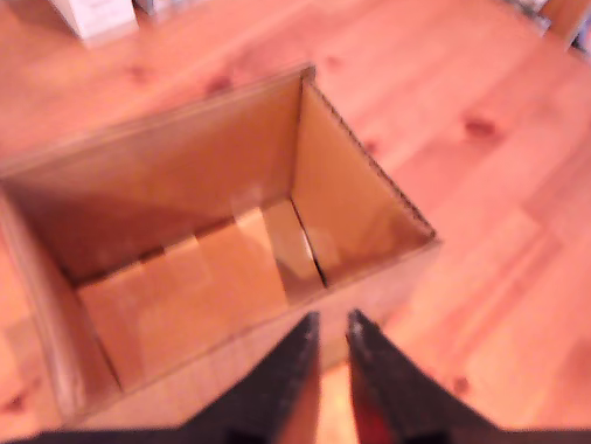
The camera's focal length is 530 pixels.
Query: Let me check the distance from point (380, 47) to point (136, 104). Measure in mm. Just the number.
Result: 241
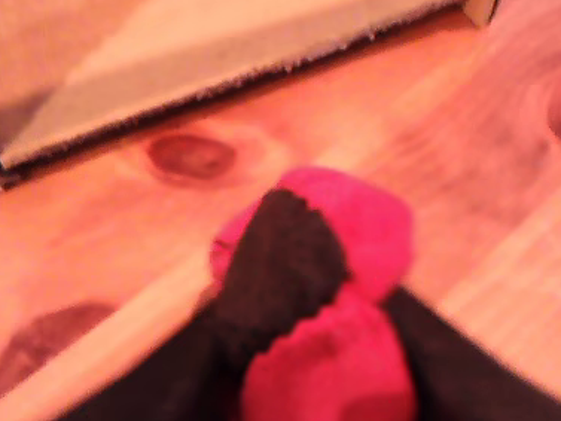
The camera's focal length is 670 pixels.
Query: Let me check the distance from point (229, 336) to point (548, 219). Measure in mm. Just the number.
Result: 97
